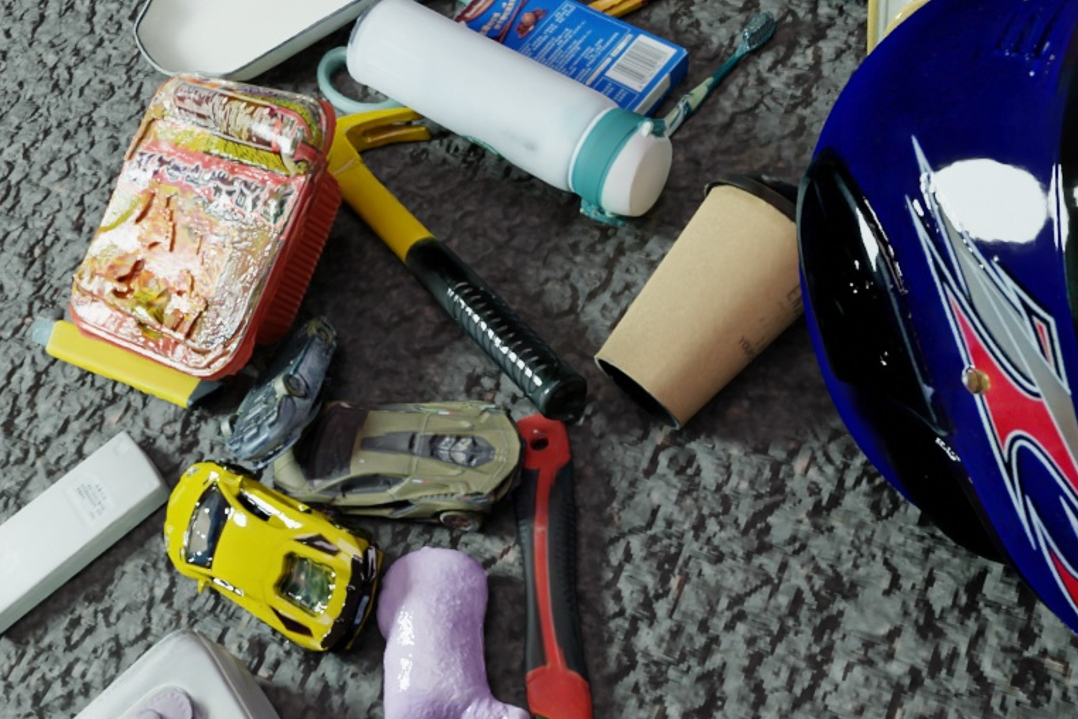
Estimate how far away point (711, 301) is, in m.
0.673
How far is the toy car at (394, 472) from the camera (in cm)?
74.1
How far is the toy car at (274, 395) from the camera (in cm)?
77.2
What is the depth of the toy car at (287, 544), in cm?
71.7
